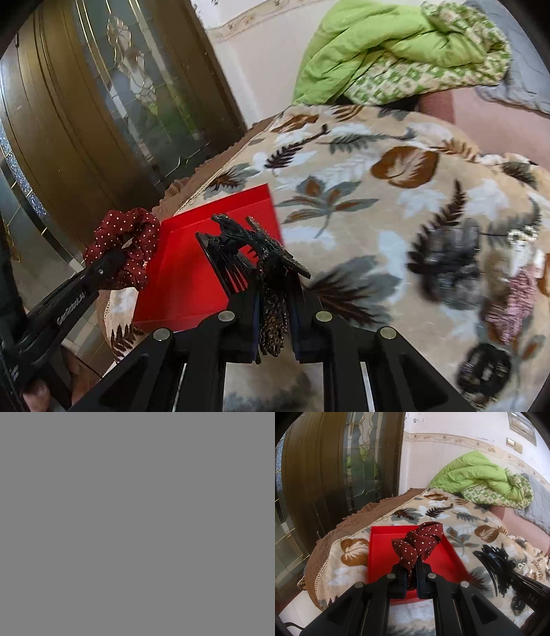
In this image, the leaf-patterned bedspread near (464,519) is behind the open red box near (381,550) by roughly 193 millimetres.
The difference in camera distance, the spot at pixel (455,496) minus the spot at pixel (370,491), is -171 millimetres.
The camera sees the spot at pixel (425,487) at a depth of 1004 millimetres.
